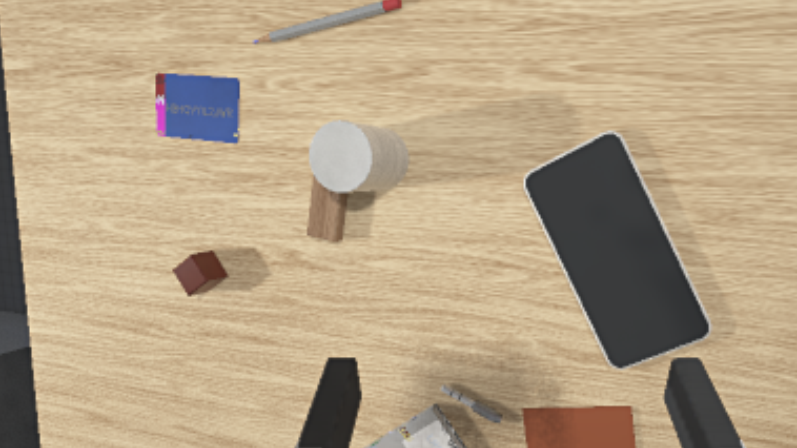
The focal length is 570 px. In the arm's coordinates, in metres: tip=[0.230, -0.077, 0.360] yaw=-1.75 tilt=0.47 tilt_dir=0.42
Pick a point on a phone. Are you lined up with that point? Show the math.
Phone: at (617, 251)
Spot straight below the gripper: (607, 235)
Offset right in the picture ≈ 0.007 m
Offset up in the picture ≈ -0.011 m
Picture right, in the arm's axes = (cos(yaw), sin(yaw)) = (cos(-1.75), sin(-1.75)) = (-0.178, -0.984)
Picture up, in the arm's axes = (-sin(yaw), cos(yaw)) = (0.984, -0.178)
Move = offset right · picture right + offset up · picture up = 0.007 · (-0.178, -0.984) + (-0.011) · (0.984, -0.178) = (-0.012, -0.005) m
Target = tip + move = (0.230, -0.077) + (-0.012, -0.005) = (0.218, -0.082) m
Distance to move = √((-0.012)² + (-0.005)²) = 0.013 m
Lined up (within 0.02 m)? 0.013 < 0.02, so yes
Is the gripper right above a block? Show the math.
Block: at (327, 213)
Spot straight below the gripper: (607, 235)
Offset right in the picture ≈ -0.221 m
Offset up in the picture ≈ 0.012 m
Picture right, in the arm's axes = (cos(yaw), sin(yaw)) = (cos(-1.75), sin(-1.75)) = (-0.178, -0.984)
Picture up, in the arm's axes = (-sin(yaw), cos(yaw)) = (0.984, -0.178)
Move = offset right · picture right + offset up · picture up = -0.221 · (-0.178, -0.984) + 0.012 · (0.984, -0.178) = (0.051, 0.215) m
Target = tip + move = (0.230, -0.077) + (0.051, 0.215) = (0.281, 0.138) m
Distance to move = √(0.051² + 0.215²) = 0.221 m
Lined up (within 0.02 m)? 0.221 ≥ 0.02, so no
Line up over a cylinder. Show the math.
Cylinder: at (358, 156)
Spot straight below the gripper: (607, 235)
Offset right in the picture ≈ -0.164 m
Offset up in the picture ≈ 0.055 m
Picture right, in the arm's axes = (cos(yaw), sin(yaw)) = (cos(-1.75), sin(-1.75)) = (-0.178, -0.984)
Picture up, in the arm's axes = (-sin(yaw), cos(yaw)) = (0.984, -0.178)
Move = offset right · picture right + offset up · picture up = -0.164 · (-0.178, -0.984) + 0.055 · (0.984, -0.178) = (0.083, 0.152) m
Target = tip + move = (0.230, -0.077) + (0.083, 0.152) = (0.313, 0.075) m
Distance to move = √(0.083² + 0.152²) = 0.173 m
Lined up before moving (within 0.02 m)? 0.173 ≥ 0.02, so no
